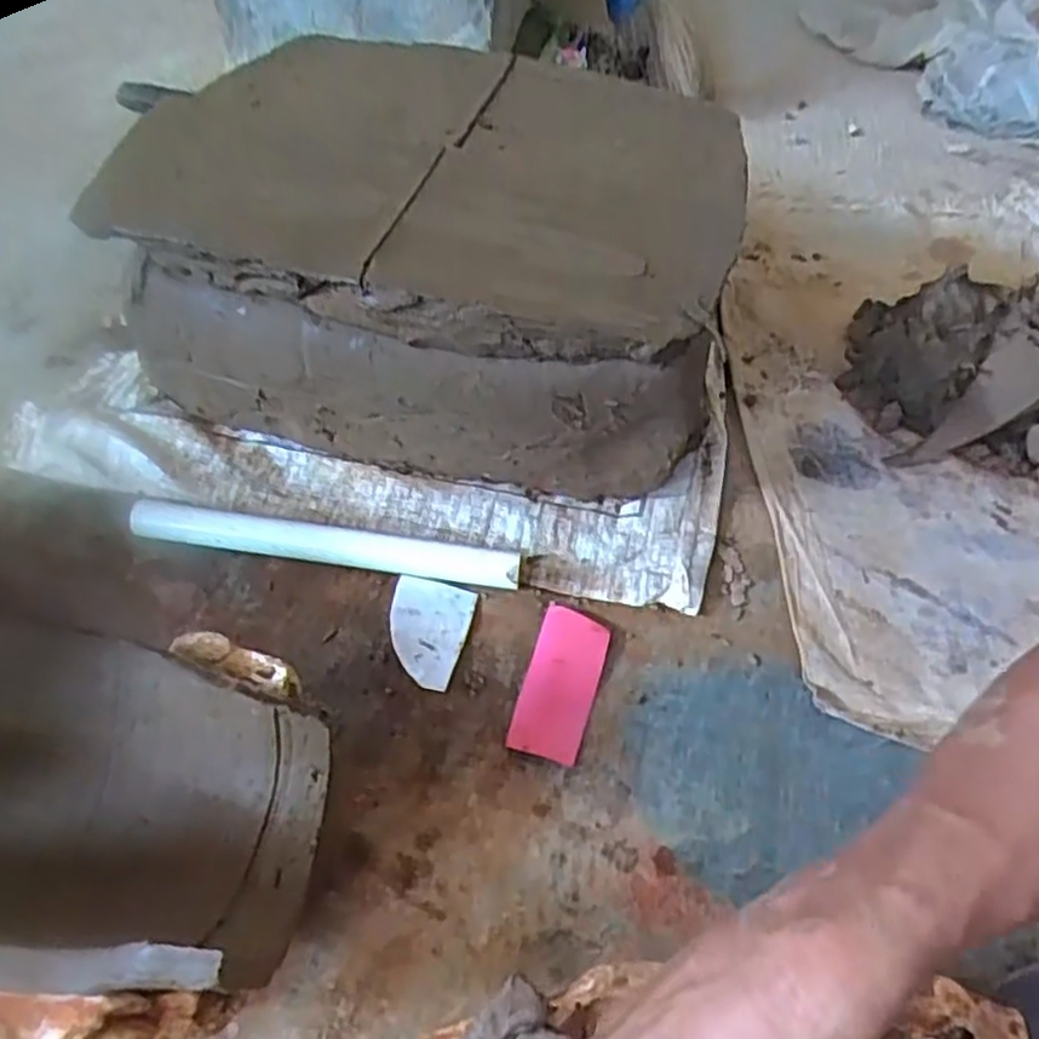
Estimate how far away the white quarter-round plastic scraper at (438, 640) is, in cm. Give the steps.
Endpoints: (445, 583), (418, 686)
Actual span: about 7.0 cm
Apparent span = sqrt((445 - 418)^2 + (686 - 583)^2) = 106 px
Focal length: about 820 px
Depth = focal length * actual span / apparent span = 820 * 7.0 / 106 = 54.2 cm
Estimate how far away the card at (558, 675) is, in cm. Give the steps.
Endpoints: (583, 613), (537, 757)
Actual span: about 9.5 cm
Apparent span = sqrt((583 - 537)^2 + (757 - 613)^2) = 151 px
Depth = focal length * actual span / apparent span = 820 * 9.5 / 151 = 51.6 cm
